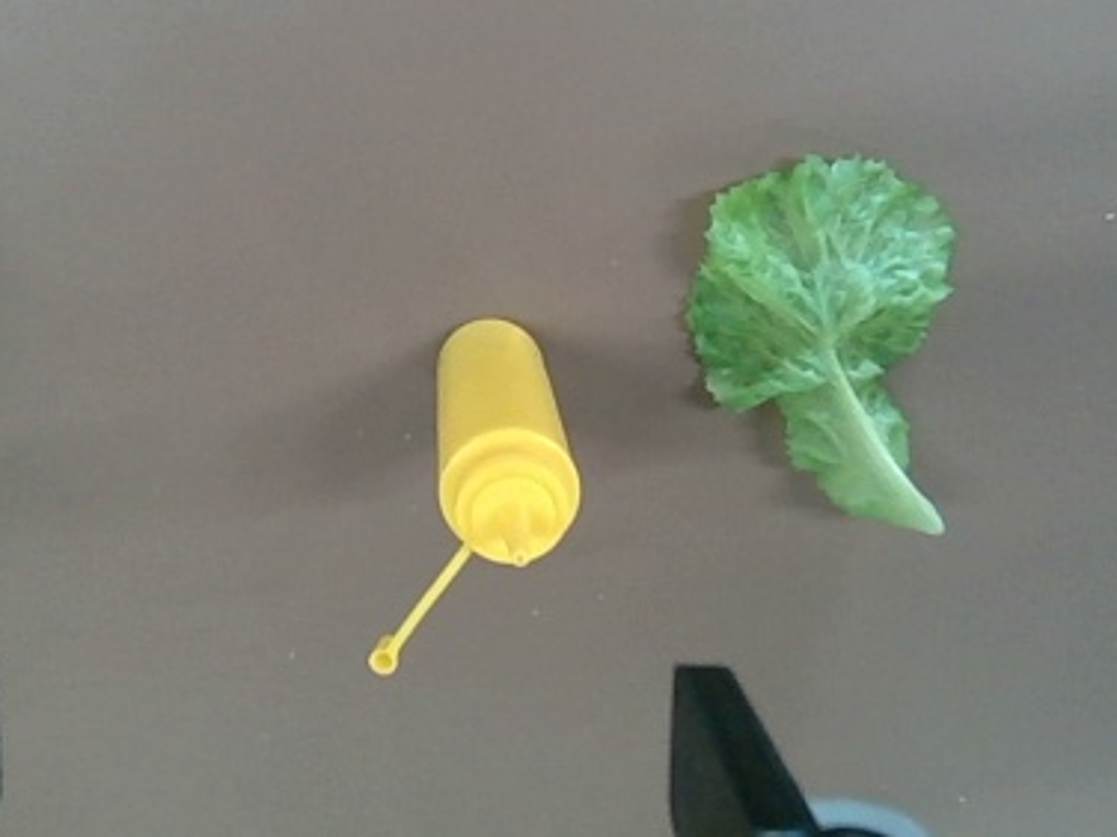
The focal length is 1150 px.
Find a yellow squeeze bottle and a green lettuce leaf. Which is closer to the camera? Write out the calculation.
Yellow squeeze bottle: at (509, 476), depth ≈ 37.9 cm
Green lettuce leaf: at (818, 289), depth ≈ 49.1 cm
Comparison: 37.9 < 49.1
Closer: yellow squeeze bottle
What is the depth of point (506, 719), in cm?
57.2
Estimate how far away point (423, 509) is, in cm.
54.2
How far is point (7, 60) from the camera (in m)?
0.491
